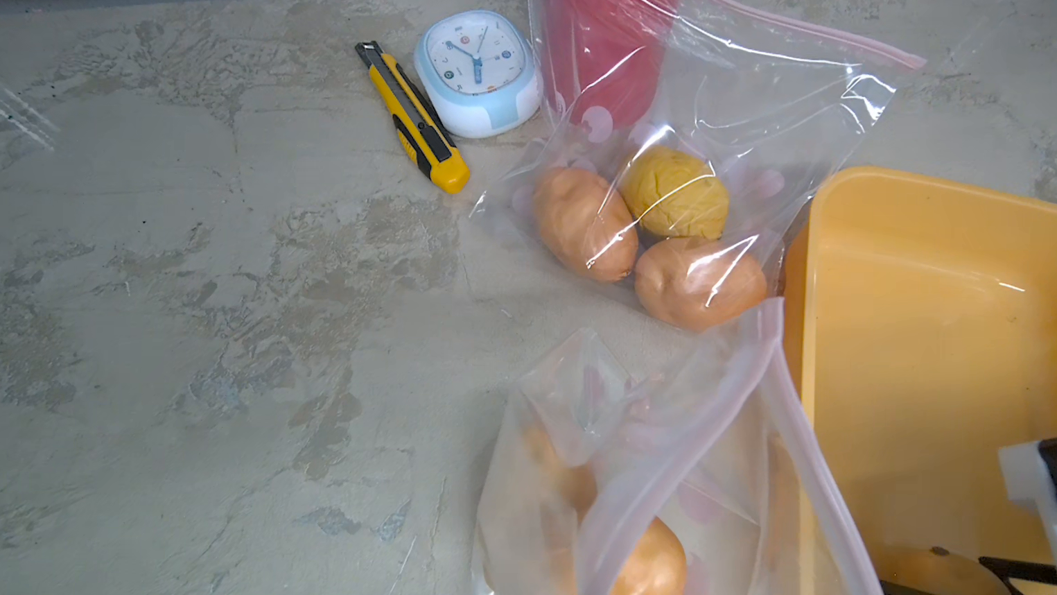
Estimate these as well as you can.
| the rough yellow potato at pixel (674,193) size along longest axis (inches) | 3.1 |
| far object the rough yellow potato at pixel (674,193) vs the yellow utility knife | yellow utility knife |
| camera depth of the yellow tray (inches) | 15.3 |
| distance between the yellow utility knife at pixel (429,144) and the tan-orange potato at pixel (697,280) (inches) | 9.4 |
